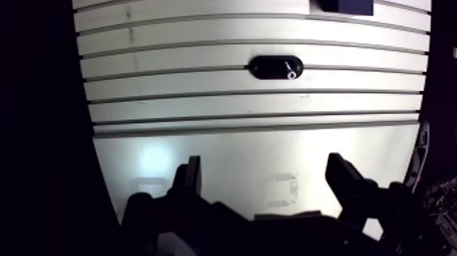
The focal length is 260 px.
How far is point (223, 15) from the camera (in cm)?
45.2
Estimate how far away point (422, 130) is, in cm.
52.9
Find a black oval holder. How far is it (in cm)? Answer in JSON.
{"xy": [272, 67], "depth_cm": 47.4}
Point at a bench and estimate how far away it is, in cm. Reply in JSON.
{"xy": [203, 136], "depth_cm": 53.5}
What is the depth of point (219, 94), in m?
0.51
